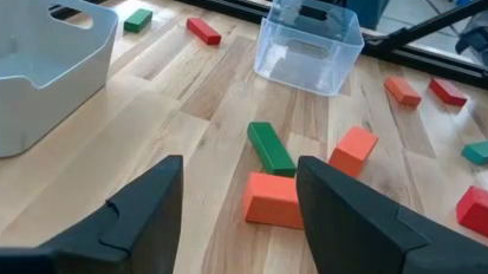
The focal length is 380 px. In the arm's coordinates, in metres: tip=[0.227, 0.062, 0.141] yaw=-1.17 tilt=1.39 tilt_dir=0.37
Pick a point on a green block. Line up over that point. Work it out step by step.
Green block: at (275, 160)
Where the gripper would land: below the picture
Offset right in the picture: about 0.078 m
Offset up in the picture: about 0.205 m
Picture right, in the arm's axes = (cos(yaw), sin(yaw)) = (cos(-1.17), sin(-1.17)) = (0.390, -0.921)
Picture up, in the arm's axes = (-sin(yaw), cos(yaw)) = (0.921, 0.390)
Move = offset right * picture right + offset up * picture up = 0.078 * (0.390, -0.921) + 0.205 * (0.921, 0.390) = (0.219, 0.008) m
Target = tip + move = (0.227, 0.062) + (0.219, 0.008) = (0.446, 0.070) m
Length of the move = sqrt(0.219^2 + 0.008^2) = 0.219 m
Lined up to begin with (within 0.02 m)? 0.219 >= 0.02, so no
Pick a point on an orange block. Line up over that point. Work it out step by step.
Orange block: at (271, 199)
Where the gripper would land: below the picture
Offset right in the picture: about 0.061 m
Offset up in the picture: about 0.137 m
Picture right, in the arm's axes = (cos(yaw), sin(yaw)) = (cos(-1.17), sin(-1.17)) = (0.390, -0.921)
Picture up, in the arm's axes = (-sin(yaw), cos(yaw)) = (0.921, 0.390)
Move = offset right * picture right + offset up * picture up = 0.061 * (0.390, -0.921) + 0.137 * (0.921, 0.390) = (0.150, -0.003) m
Target = tip + move = (0.227, 0.062) + (0.150, -0.003) = (0.377, 0.059) m
Length of the move = sqrt(0.150^2 + (-0.003)^2) = 0.150 m
Lined up to begin with (within 0.02 m)? 0.150 >= 0.02, so no
